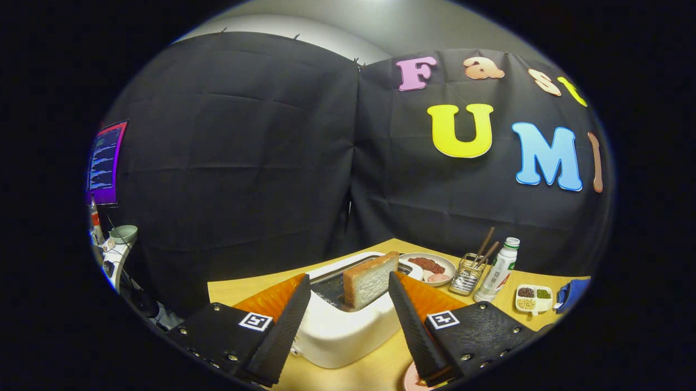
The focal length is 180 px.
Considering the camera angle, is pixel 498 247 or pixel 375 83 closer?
pixel 498 247

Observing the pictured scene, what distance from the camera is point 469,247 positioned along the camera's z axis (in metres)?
0.619

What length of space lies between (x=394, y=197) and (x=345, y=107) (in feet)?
2.405

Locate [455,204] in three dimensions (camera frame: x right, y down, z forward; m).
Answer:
(0.470, 0.042, 0.693)

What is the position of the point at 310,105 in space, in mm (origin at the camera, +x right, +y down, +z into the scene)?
(-209, -573, 873)

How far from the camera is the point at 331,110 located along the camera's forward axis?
98.1 cm

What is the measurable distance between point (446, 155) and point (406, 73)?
0.721 meters

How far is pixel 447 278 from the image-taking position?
1.355 ft

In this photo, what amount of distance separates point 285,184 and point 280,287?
2.574 ft

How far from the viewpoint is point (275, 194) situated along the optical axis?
0.810 m

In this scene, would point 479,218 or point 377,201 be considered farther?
point 377,201

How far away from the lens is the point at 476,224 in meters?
0.613

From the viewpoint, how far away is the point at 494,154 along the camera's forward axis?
21.92 inches

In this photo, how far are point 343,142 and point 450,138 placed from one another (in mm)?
624

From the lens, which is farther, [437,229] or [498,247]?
[437,229]

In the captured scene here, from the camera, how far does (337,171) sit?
107.1cm

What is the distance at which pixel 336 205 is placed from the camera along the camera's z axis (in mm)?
1091
